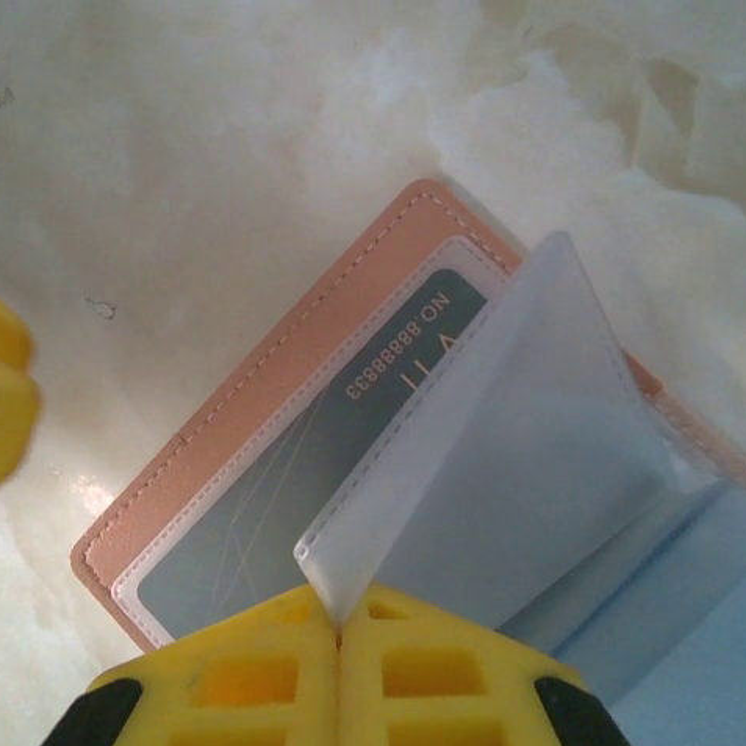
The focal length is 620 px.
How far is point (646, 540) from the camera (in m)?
0.103
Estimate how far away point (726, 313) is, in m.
0.109
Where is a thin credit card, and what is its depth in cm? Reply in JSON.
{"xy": [230, 562], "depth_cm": 11.6}
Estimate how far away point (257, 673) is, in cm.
7.1
